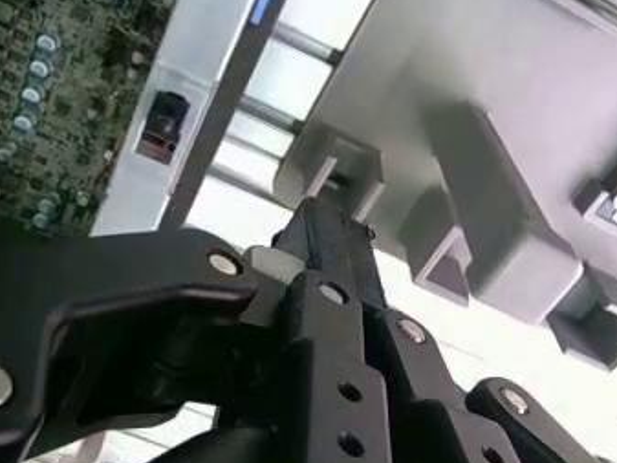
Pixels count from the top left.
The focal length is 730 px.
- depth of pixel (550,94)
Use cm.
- around 35.7 centimeters
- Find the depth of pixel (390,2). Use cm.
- around 33.8 centimeters
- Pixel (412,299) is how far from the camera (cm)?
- around 41.7 centimeters
